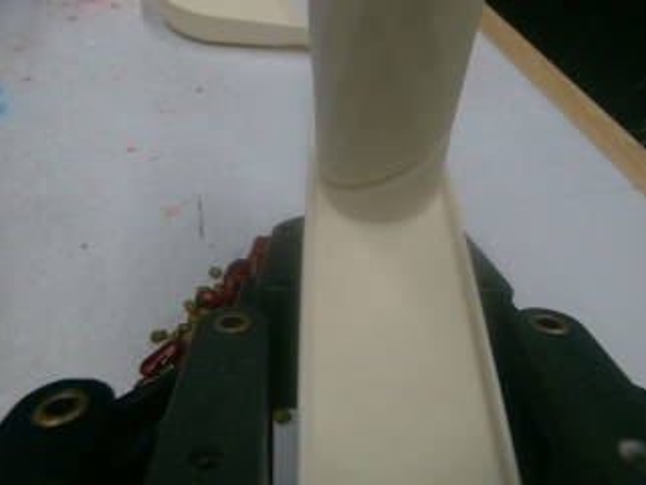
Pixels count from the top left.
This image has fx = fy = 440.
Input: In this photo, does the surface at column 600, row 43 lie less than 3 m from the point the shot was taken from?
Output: yes
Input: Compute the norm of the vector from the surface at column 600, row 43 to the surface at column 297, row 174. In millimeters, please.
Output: Roughly 1468 mm.
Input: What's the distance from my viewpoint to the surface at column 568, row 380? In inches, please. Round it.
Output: Somewhere near 2 in.
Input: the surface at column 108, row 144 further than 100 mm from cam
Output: yes
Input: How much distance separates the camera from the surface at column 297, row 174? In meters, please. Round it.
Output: I'd say 0.22 m.
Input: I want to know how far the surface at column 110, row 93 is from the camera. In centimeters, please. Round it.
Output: 23 cm from the camera.
